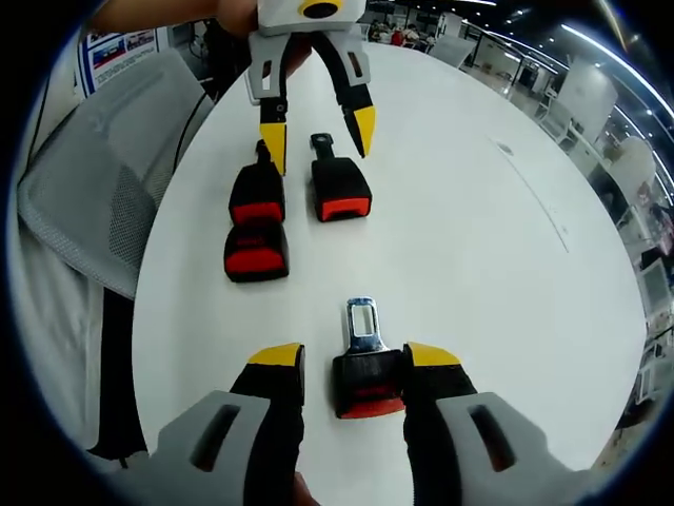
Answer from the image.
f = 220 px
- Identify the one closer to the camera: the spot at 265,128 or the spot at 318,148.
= spot at 265,128
